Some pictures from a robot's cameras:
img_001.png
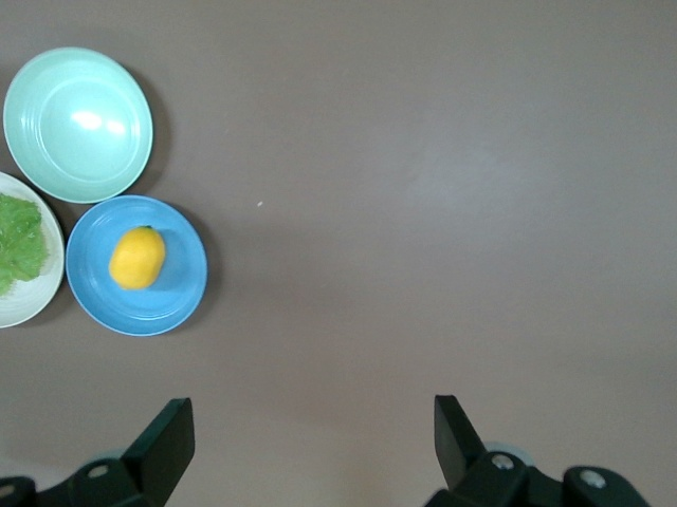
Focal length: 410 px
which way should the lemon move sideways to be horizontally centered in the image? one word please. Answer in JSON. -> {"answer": "right"}
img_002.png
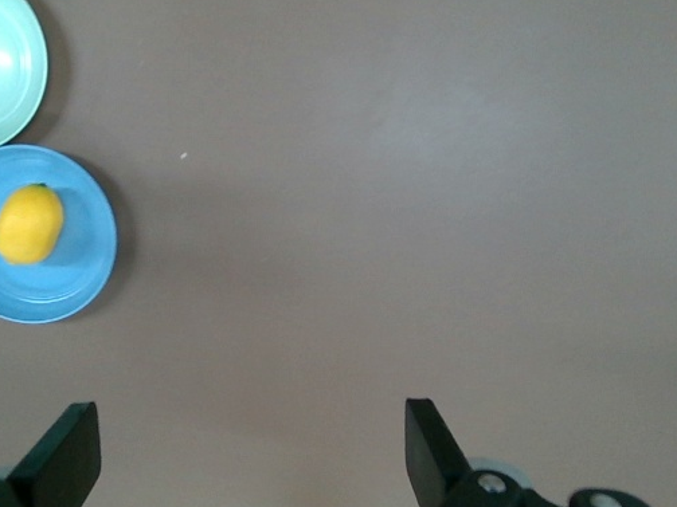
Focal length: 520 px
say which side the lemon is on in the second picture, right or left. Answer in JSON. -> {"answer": "left"}
